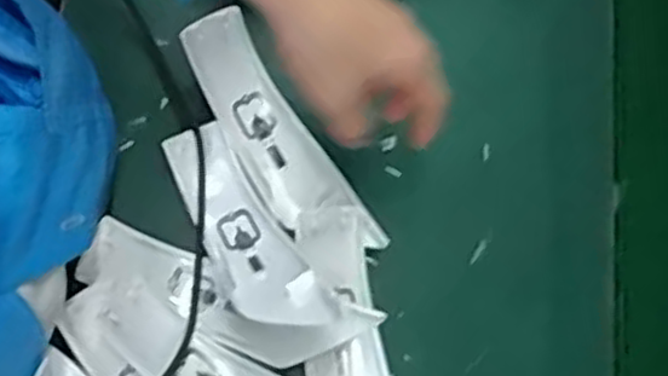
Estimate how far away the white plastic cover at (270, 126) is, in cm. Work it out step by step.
Endpoints: (215, 11), (369, 248)
True size: about 18.2 cm
Size in the image = sqrt((369 - 215)^2 + (248 - 11)^2) = 283 px
Focal length: about 830 px
Depth = focal length * true size / size in the image = 830 * 18.2 / 283 = 53.4 cm
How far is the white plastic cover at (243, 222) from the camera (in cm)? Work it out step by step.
Endpoints: (169, 137), (311, 327)
True size: about 14.5 cm
Size in the image = sqrt((311 - 169)^2 + (327 - 137)^2) = 237 px
Depth = focal length * true size / size in the image = 830 * 14.5 / 237 = 50.8 cm
